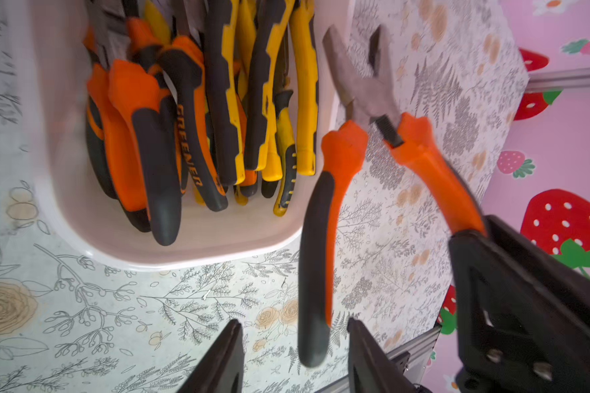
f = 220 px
With respect to the white plastic storage tub seen at x=242, y=231, the fingertips show up on the right side of the frame.
If the robot picked up the pliers seen at x=366, y=95, it would carry it to the white plastic storage tub seen at x=242, y=231 by moving it to the left in the frame.
the white plastic storage tub seen at x=242, y=231 is the destination; in depth from the camera, the pliers seen at x=366, y=95 goes farther
The white plastic storage tub seen at x=242, y=231 is the target; the vertical direction the pliers seen at x=366, y=95 needs to travel in the image is down.
